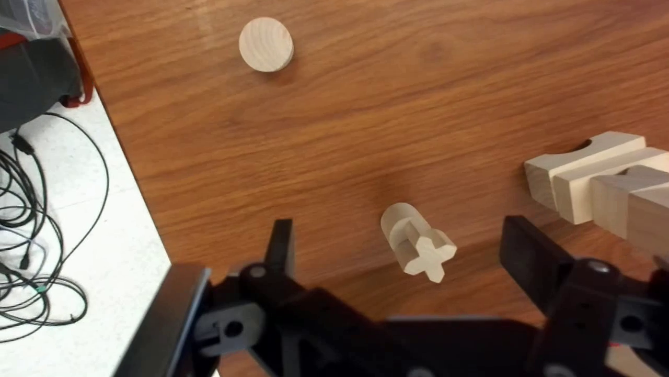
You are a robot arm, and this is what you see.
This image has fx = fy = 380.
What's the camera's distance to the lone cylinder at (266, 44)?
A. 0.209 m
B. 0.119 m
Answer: A.
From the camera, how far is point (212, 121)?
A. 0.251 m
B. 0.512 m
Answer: A.
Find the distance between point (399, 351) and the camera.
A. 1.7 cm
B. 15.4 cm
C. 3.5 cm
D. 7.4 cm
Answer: D.
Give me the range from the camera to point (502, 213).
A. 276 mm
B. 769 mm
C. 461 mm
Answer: A.
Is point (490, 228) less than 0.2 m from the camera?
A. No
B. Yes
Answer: A.
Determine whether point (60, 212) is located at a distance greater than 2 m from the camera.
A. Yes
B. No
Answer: B.
